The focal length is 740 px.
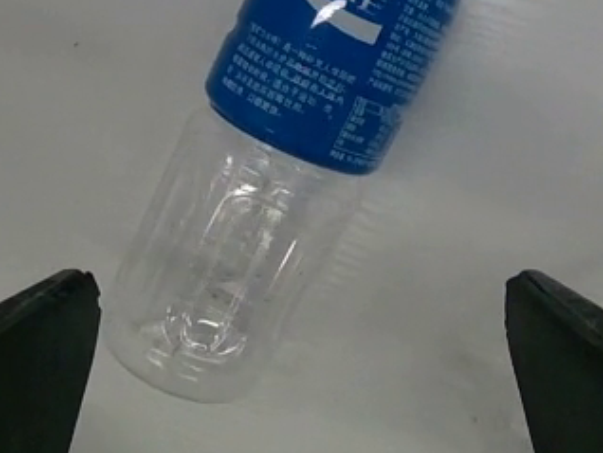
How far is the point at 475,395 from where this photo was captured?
290mm

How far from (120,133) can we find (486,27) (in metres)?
0.147

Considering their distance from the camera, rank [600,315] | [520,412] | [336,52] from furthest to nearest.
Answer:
[520,412]
[336,52]
[600,315]

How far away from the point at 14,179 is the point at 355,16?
0.174 metres

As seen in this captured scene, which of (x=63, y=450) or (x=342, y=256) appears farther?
(x=342, y=256)

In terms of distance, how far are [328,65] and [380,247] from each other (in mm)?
92

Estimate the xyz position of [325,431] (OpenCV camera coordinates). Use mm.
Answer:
(10, 84, 308)

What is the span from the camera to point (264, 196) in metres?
0.290

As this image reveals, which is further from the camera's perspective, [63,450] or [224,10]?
[224,10]

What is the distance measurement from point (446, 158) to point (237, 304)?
10.2cm

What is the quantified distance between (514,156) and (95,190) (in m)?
0.166

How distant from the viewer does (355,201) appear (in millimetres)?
283

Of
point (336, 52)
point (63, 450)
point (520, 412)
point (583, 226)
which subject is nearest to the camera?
point (63, 450)

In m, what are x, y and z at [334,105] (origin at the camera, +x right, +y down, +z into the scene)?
(0.010, -0.036, 0.219)

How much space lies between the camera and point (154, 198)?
0.301 m

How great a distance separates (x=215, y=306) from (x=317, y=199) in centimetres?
6.2

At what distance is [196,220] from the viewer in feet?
0.980

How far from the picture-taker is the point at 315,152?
8.80 inches

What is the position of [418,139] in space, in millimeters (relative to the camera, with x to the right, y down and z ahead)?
(43, -32, 272)

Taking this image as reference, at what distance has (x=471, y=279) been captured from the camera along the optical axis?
0.280m

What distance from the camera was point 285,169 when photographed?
11.25 inches

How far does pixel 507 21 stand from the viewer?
25.6 centimetres

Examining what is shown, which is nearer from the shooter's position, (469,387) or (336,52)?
(336,52)
